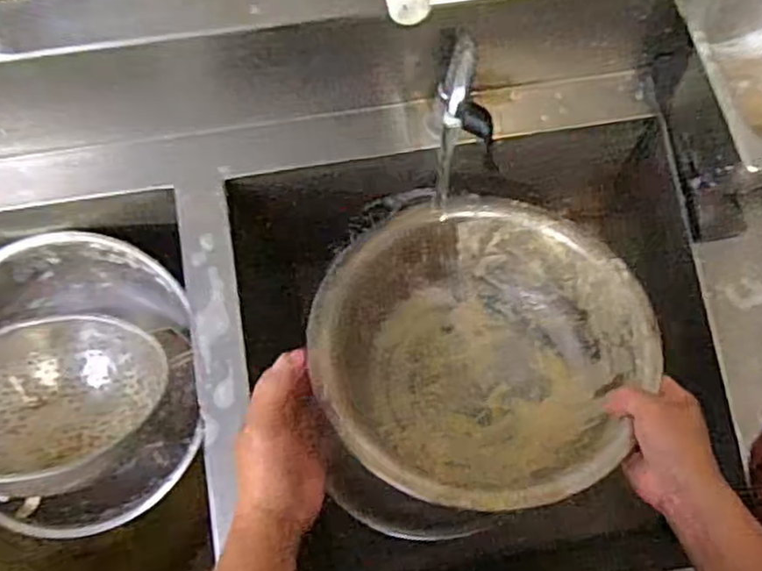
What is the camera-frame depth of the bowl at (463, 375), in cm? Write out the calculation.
Edge pixels: (306, 355), (664, 355)
True size across the line of sight: about 34.7 cm
Apparent size = 664 - 306 = 358 px
Focal length: about 680 px
Depth = focal length * true size / apparent size = 680 * 34.7 / 358 = 65.9 cm
